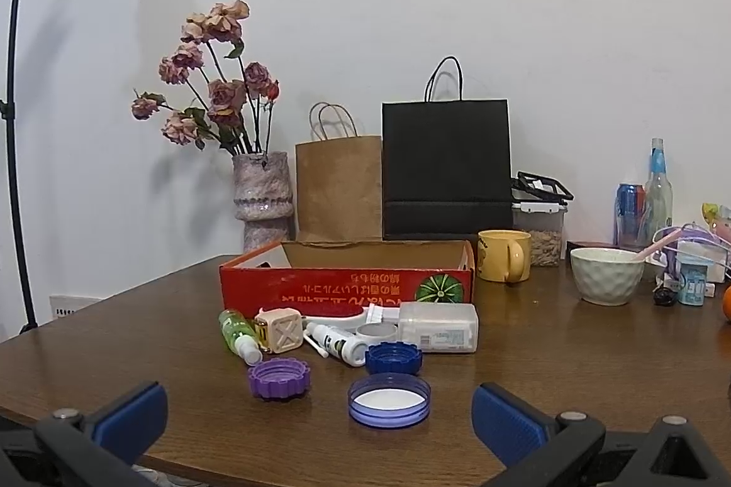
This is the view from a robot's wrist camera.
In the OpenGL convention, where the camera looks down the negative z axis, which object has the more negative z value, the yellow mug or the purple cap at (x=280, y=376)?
The yellow mug.
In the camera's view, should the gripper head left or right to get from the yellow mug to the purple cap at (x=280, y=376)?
Left.
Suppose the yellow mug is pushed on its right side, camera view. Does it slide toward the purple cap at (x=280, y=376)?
Yes.
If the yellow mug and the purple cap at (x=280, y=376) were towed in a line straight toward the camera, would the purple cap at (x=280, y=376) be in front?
Yes.
